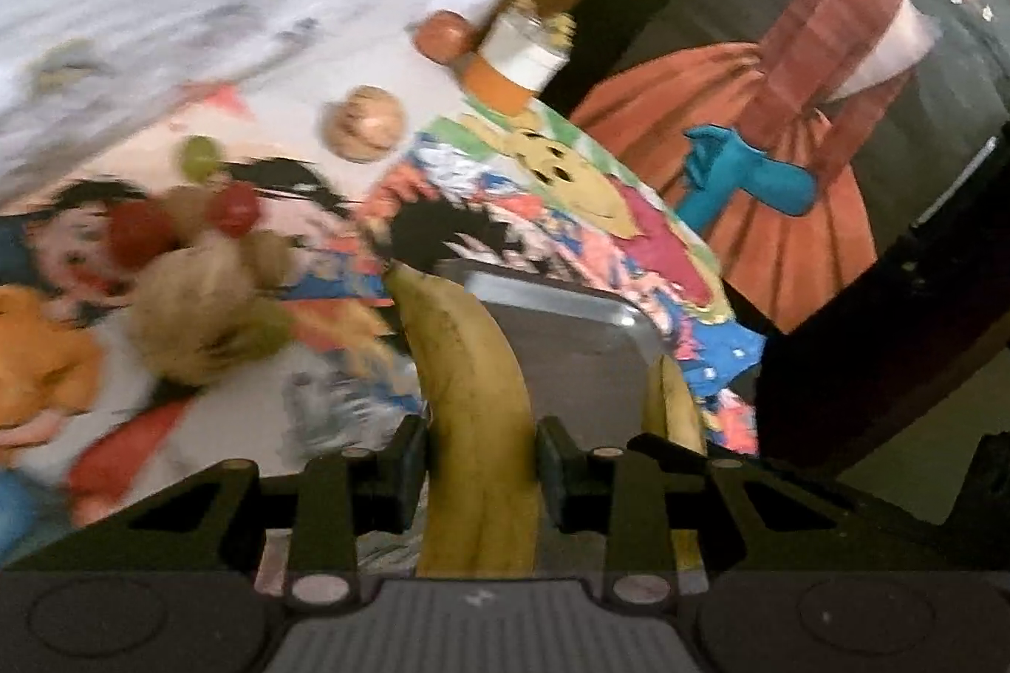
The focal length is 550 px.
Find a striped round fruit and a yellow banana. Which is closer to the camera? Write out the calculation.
Striped round fruit: at (362, 125), depth ≈ 33.7 cm
Yellow banana: at (469, 369), depth ≈ 14.4 cm
Compare the depths: 14.4 < 33.7
Answer: yellow banana
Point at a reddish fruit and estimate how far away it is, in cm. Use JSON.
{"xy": [443, 33], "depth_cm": 54.9}
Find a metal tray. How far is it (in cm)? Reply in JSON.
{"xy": [580, 325], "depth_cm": 38.4}
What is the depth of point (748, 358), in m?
0.468
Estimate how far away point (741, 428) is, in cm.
41.9
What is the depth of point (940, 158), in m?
0.677
